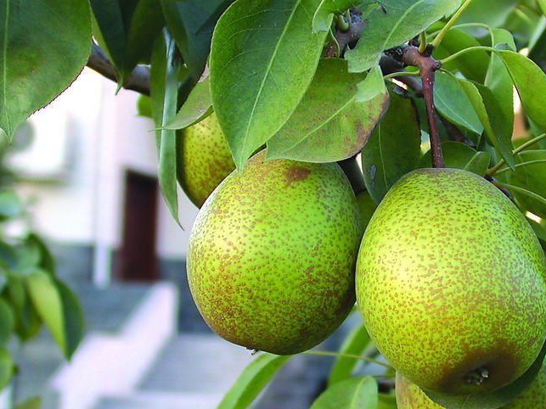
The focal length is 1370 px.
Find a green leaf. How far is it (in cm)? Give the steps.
Pixel: (166, 115)
Edge pixels: (163, 34), (177, 223)
Size in the image = sqrt((177 - 163)**2 + (223 - 34)**2) = 190 px
True size ~ 8.5 cm
Distance from the camera = focal length * true size / size in the image = 1370 * 8.5 / 190 = 61.3 cm
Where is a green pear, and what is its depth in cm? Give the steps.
Pixel: (453, 283)
Edge pixels: (419, 170), (486, 391)
Size in the image = sqrt((486 - 419)**2 + (391 - 170)**2) = 231 px
True size ~ 9.0 cm
Distance from the camera = focal length * true size / size in the image = 1370 * 9.0 / 231 = 53.4 cm
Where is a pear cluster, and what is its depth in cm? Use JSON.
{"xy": [404, 294], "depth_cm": 53.0}
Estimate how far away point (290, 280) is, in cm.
55.7
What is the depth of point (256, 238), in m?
0.558
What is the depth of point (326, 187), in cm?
57.8
